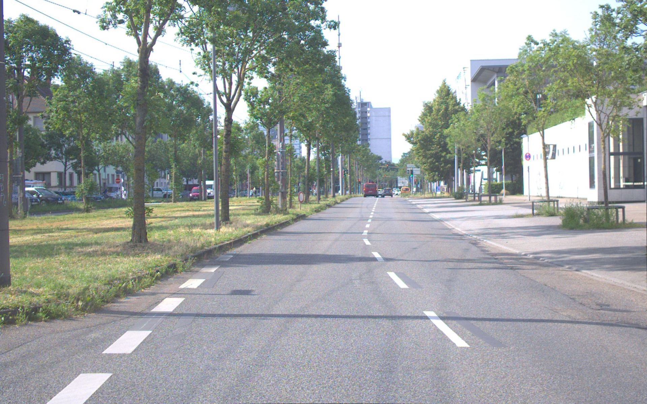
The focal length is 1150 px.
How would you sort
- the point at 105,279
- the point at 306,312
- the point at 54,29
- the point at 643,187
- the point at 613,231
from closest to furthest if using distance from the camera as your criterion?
the point at 306,312
the point at 105,279
the point at 613,231
the point at 54,29
the point at 643,187

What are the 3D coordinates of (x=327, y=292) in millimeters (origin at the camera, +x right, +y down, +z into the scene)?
(90, 1369, 16749)

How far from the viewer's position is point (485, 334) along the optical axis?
12265 millimetres

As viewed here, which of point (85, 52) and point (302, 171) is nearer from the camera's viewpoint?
point (85, 52)

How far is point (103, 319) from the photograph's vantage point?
43.5ft

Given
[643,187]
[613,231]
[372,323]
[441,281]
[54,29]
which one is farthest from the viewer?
[643,187]

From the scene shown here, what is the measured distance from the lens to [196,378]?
9420 mm

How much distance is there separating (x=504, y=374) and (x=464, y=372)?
13.2 inches

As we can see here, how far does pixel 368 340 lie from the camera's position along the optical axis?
38.7ft

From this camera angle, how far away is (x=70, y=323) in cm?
1255

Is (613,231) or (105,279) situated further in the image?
(613,231)

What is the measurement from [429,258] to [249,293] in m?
9.00

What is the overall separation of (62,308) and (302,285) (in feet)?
19.5

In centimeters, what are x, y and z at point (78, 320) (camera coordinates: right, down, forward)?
(-267, 134, 1270)

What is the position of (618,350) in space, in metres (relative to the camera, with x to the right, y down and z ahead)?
(2.88, 1.48, 11.18)

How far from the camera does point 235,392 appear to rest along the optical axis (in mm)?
8828

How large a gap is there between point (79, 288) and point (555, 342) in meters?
6.27

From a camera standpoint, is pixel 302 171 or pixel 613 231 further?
pixel 302 171

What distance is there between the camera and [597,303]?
15.9 metres

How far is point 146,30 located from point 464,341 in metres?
13.6

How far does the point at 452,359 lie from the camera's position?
10466 mm

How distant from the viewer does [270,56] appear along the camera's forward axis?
34.3m

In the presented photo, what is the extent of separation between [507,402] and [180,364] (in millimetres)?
3148
